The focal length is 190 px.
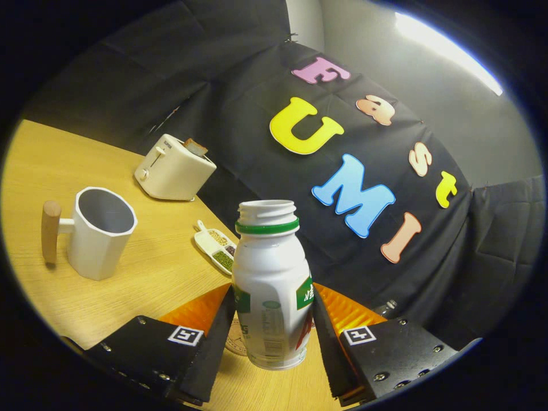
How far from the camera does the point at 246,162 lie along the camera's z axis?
0.87 metres

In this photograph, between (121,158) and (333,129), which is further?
(333,129)

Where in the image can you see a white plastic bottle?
(270, 273)

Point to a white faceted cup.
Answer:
[101, 230]

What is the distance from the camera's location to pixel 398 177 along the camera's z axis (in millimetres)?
782

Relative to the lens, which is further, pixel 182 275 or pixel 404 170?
pixel 404 170

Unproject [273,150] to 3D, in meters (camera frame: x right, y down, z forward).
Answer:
(-0.004, -0.303, 0.862)

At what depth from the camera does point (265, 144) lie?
87.2 centimetres

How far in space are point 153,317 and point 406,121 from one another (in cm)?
134.9

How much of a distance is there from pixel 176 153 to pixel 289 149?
0.55 m

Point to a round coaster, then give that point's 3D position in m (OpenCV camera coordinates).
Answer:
(234, 345), at (-0.060, 0.238, 0.199)

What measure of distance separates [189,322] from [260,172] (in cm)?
81.7

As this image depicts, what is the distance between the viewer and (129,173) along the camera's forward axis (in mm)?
469

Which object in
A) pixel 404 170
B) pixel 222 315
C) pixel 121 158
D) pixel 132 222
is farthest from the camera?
pixel 404 170

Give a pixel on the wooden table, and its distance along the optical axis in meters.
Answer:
(156,273), 0.245 meters

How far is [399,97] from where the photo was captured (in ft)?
2.63

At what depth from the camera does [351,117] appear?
0.83 m

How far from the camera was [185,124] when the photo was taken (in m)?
0.98

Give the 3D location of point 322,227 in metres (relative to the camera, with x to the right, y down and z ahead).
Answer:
(0.214, 0.109, 0.797)

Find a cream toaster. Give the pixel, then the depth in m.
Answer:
(173, 168), 0.445 m

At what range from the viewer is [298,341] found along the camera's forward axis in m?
0.10

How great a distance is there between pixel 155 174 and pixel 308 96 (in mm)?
911
